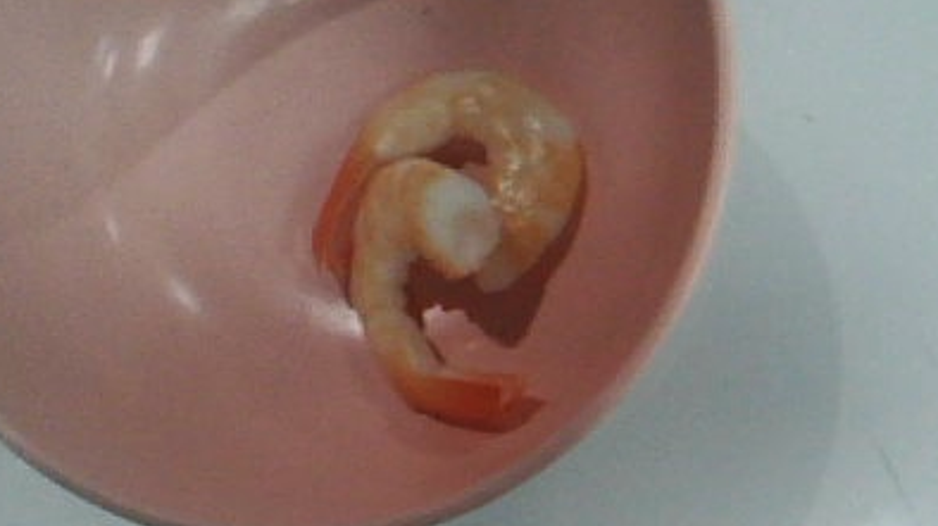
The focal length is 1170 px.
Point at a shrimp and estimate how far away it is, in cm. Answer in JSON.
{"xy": [482, 222], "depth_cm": 20.7}
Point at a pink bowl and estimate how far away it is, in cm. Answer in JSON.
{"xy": [127, 60], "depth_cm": 22.0}
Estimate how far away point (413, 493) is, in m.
0.19
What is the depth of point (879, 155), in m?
0.23
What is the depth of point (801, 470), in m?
0.23
